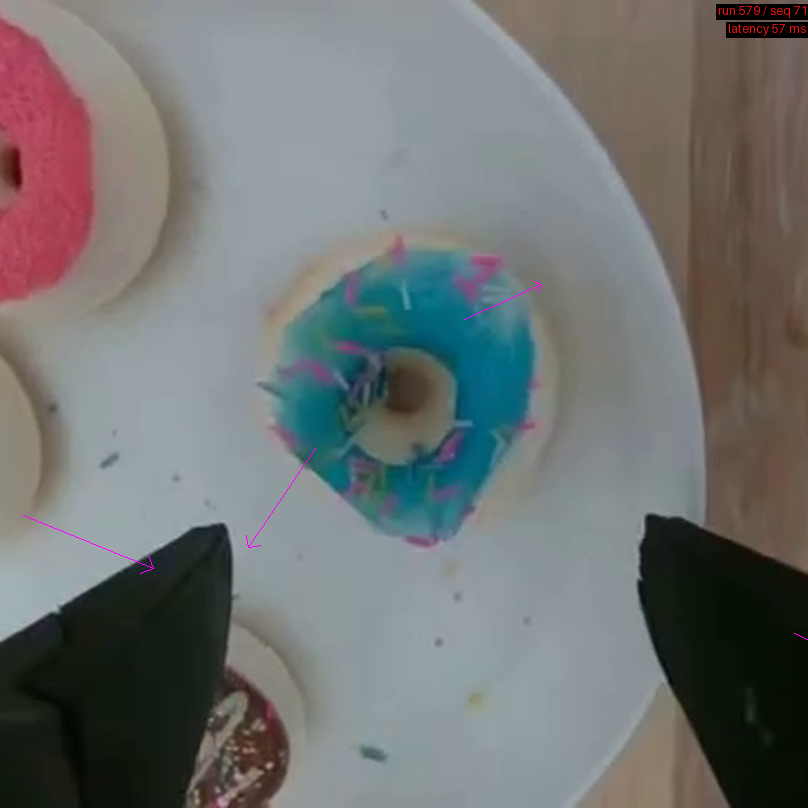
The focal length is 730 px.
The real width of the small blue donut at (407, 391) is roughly 4.3 centimetres.
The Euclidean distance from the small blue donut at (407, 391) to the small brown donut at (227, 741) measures 8.4 centimetres.
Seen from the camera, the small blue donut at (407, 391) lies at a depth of 11.7 centimetres.
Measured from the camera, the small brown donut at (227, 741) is 14.8 centimetres away.
